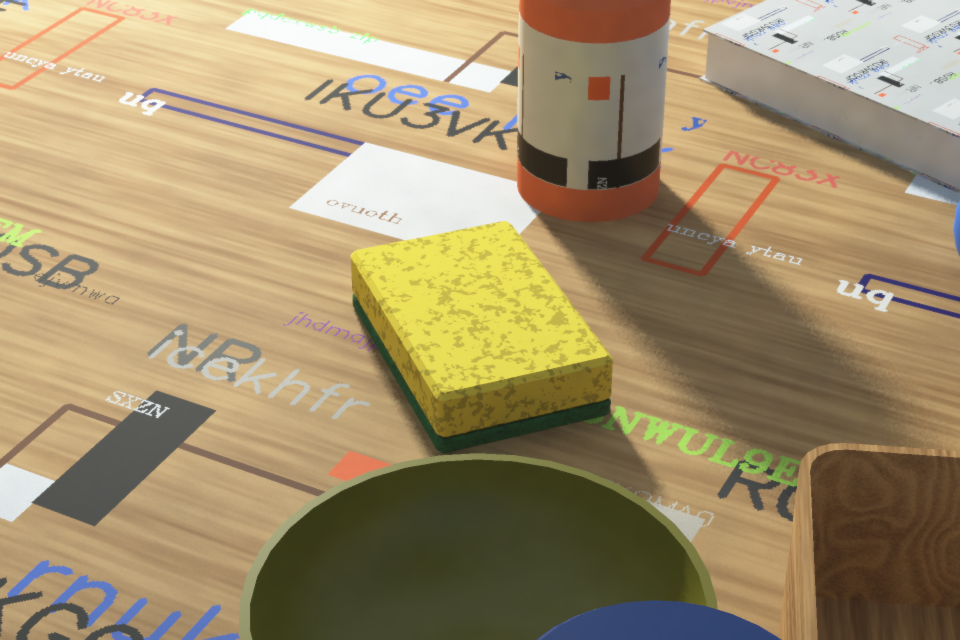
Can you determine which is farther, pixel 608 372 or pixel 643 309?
pixel 643 309

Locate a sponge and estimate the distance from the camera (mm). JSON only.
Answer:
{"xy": [479, 336], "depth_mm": 652}

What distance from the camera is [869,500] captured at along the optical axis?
0.552 m

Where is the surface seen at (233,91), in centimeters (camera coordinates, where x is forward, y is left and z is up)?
(85.7, 11.2, 10.4)

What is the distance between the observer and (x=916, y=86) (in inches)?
31.73

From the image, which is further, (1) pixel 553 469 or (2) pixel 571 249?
(2) pixel 571 249

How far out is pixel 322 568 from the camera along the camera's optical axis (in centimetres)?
55.8

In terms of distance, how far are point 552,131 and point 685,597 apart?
0.852ft

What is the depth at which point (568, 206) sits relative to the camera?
2.494 feet

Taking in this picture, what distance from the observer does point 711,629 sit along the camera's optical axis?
0.391 m

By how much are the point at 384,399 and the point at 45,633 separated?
152 millimetres

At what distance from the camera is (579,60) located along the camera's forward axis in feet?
2.371

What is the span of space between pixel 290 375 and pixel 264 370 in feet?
0.033

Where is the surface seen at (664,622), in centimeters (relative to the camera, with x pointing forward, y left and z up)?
(39.3, -3.8, -6.3)

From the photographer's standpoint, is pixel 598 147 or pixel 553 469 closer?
pixel 553 469

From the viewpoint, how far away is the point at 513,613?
56.8 centimetres

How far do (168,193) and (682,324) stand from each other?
22.6cm

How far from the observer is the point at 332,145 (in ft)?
2.674
